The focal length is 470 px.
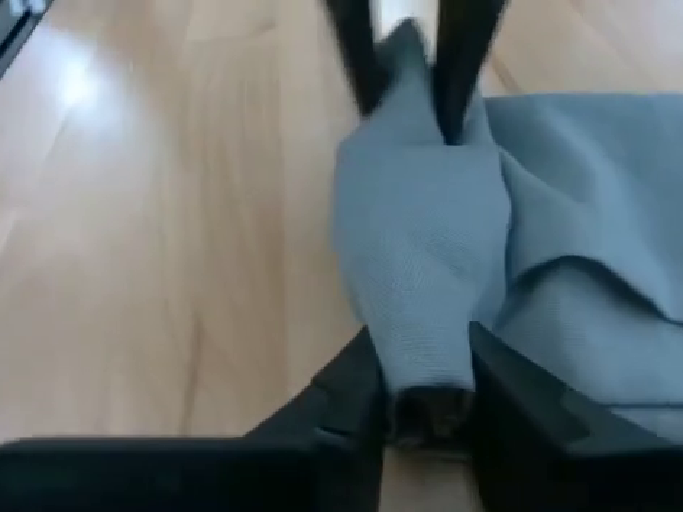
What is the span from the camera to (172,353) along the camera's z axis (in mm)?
113

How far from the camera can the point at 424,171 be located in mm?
110

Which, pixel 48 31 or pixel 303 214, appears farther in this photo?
pixel 48 31

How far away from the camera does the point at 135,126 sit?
0.177m

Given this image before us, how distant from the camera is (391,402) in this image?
0.257 ft

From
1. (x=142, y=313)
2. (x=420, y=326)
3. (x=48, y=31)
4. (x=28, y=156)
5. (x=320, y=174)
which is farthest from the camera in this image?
(x=48, y=31)

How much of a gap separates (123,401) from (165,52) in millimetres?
157

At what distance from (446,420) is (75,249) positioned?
0.113 meters

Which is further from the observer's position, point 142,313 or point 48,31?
point 48,31

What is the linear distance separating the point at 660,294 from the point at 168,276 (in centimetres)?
12.3

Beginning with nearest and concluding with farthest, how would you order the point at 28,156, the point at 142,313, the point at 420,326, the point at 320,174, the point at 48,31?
the point at 420,326 → the point at 142,313 → the point at 320,174 → the point at 28,156 → the point at 48,31

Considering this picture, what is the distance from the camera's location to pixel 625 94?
14.5 centimetres

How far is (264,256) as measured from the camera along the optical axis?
0.125m

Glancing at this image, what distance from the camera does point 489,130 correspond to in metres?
0.147

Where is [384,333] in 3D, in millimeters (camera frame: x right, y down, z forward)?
(8, 14, 85)

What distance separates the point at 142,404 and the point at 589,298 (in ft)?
0.344

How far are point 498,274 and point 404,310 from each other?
0.034 metres

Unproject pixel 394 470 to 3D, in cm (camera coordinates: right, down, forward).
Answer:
(1.0, 4.2, 8.9)

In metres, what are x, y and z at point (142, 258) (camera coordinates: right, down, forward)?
(-0.054, 0.001, 0.132)

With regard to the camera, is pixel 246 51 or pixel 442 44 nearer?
pixel 442 44

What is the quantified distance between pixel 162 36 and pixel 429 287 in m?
0.189

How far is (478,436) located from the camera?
0.087 metres

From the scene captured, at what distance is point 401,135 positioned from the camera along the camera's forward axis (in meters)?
0.116
